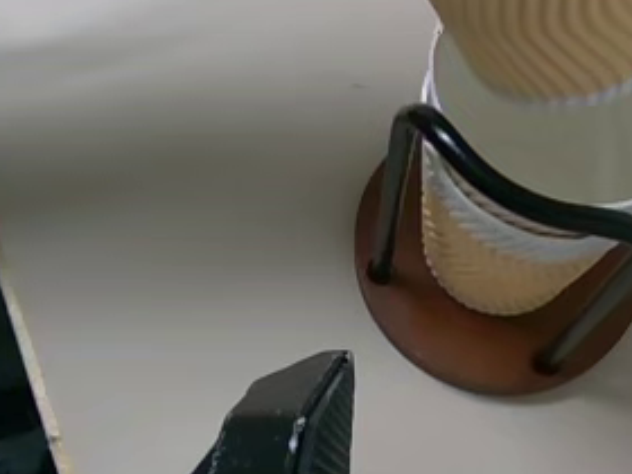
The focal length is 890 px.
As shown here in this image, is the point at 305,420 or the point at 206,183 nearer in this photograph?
the point at 305,420

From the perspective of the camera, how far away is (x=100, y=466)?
11.62 inches

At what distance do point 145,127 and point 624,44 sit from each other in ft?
0.691

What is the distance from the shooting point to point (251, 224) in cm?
32.7

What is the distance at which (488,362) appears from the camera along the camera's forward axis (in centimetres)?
29.2

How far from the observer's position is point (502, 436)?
0.965ft

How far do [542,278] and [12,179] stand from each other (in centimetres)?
19.4

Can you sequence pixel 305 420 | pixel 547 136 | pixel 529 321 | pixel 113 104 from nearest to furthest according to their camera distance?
pixel 305 420 < pixel 547 136 < pixel 529 321 < pixel 113 104

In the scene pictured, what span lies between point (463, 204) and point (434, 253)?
0.061 m

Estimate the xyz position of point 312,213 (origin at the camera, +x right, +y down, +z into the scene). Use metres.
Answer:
(0.000, -0.008, 0.329)

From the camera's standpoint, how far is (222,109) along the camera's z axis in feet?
1.131

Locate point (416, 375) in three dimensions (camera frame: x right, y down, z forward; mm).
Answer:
(35, 48, 303)

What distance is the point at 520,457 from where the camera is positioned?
29.1 cm

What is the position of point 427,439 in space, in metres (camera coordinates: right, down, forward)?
(0.038, 0.068, 0.294)

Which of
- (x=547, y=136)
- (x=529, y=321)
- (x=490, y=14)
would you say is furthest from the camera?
(x=529, y=321)

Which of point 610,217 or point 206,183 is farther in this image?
point 206,183

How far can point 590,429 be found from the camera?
294 millimetres

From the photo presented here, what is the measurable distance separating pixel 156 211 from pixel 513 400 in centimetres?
14.3

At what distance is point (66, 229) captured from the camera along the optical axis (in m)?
0.327

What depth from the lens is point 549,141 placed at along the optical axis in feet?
0.653

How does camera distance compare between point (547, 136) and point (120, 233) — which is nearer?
point (547, 136)

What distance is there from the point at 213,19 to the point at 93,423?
0.161 metres

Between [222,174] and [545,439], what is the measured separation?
5.87 inches
